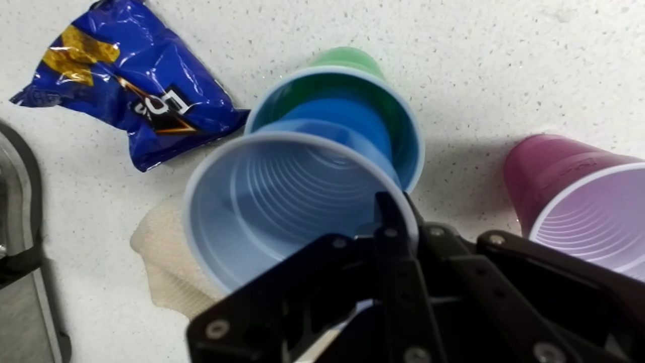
pixel (553, 182) or pixel (463, 167) nearer camera	Pixel (553, 182).
pixel (81, 116) camera distance	34 centimeters.
closest between pixel (146, 142) and pixel (91, 181)	Pixel (146, 142).
pixel (615, 108) depth from viewpoint	27 centimeters.
sensor-to-pixel (41, 263) distance	40 centimeters.
3D distance between pixel (463, 167) and pixel (91, 181)	35 centimeters.
